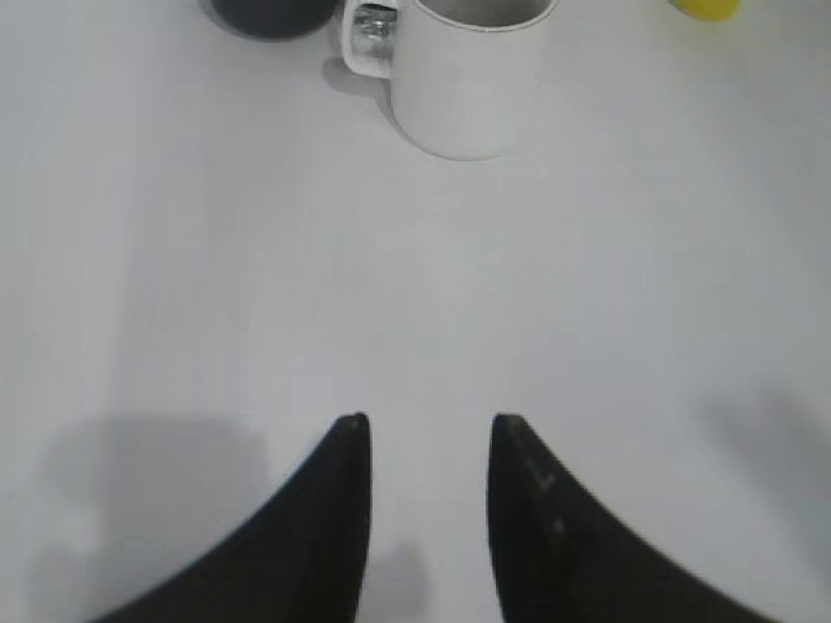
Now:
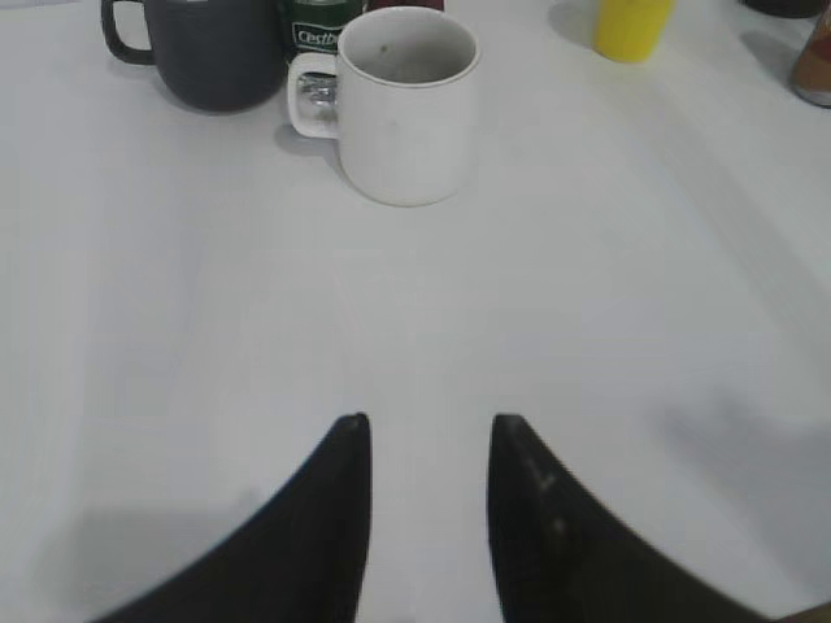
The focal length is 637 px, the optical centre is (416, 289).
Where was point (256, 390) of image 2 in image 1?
[288, 340]
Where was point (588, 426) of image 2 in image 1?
[629, 413]
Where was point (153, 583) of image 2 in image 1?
[175, 528]
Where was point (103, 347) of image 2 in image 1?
[134, 280]
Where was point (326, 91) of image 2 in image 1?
[380, 24]
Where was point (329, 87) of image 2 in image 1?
[383, 20]
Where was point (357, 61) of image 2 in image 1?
out of view
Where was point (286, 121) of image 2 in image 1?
[336, 54]
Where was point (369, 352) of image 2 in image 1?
[406, 312]
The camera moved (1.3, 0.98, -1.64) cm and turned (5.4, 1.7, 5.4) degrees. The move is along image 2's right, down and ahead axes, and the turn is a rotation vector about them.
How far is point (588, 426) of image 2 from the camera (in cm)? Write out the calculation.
Same point in image 1: (629, 413)
Lens distortion: small
With the camera's turn undone = (629, 413) rotated by (-5.4, -1.7, -5.4) degrees = (626, 455)
Disparity in x = 626 - 588 = 38 px
Pixels from centre = 626 - 416 = 210 px
Depth = (focal length × move right - pixels from centre × move ahead) / disparity = (637 × 1.3 - 210 × (-1.64)) / 38 = (828.1 - (-344.4)) / 38 = 1172.5 / 38 = 30.9 cm
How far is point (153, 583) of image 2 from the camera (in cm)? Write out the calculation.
Same point in image 1: (175, 528)
Lens distortion: small
With the camera's turn undone = (175, 528) rotated by (-5.4, -1.7, -5.4) degrees = (170, 627)
Disparity in y = 627 - 583 = 44 px
Pixels from centre = 627 - 289 = 338 px
Depth = (focal length × move down - pixels from centre × move ahead) / disparity = (637 × 0.98 - 338 × (-1.64)) / 44 = (624.26 - (-554.32)) / 44 = 1178.58 / 44 = 26.8 cm
